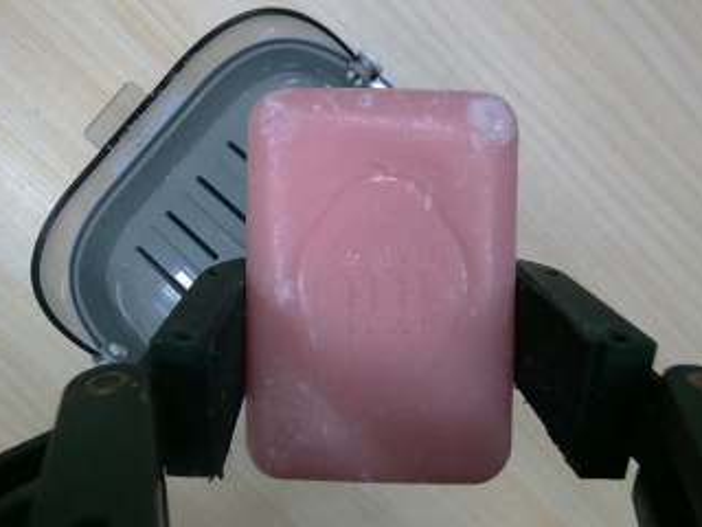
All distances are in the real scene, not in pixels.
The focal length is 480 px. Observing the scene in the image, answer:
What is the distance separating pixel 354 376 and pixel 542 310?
36 millimetres

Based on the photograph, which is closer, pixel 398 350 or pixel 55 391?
pixel 398 350

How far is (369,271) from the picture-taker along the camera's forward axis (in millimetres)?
87

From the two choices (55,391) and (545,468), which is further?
(545,468)

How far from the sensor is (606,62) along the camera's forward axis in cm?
20.9

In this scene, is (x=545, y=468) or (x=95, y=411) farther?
(x=545, y=468)

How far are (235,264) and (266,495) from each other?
14.5cm

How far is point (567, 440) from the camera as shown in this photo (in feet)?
0.257

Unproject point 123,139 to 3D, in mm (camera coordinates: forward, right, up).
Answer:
(156, -76, 41)

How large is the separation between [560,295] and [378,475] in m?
0.047

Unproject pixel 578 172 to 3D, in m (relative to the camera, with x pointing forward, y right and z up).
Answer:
(0.211, 0.099, 0.040)

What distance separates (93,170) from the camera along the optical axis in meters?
0.161

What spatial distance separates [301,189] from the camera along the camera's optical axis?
0.086 metres

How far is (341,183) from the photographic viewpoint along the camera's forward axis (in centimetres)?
8.6

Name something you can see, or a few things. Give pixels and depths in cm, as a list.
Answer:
- grey slotted soap dish (161,236): 16.6 cm

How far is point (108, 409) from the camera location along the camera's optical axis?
0.200 ft

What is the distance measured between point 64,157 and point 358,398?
0.545ft

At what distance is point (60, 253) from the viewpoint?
155 mm
